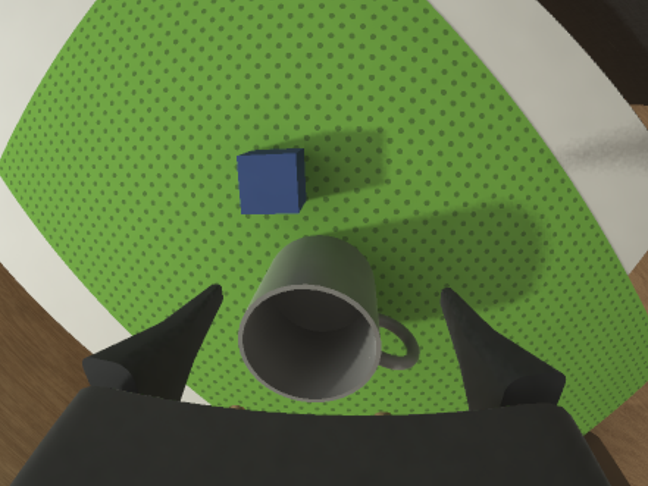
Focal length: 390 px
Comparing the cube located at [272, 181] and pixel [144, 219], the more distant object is pixel [144, 219].
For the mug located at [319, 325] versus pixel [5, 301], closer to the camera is the mug located at [319, 325].
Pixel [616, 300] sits 12 in from the camera.
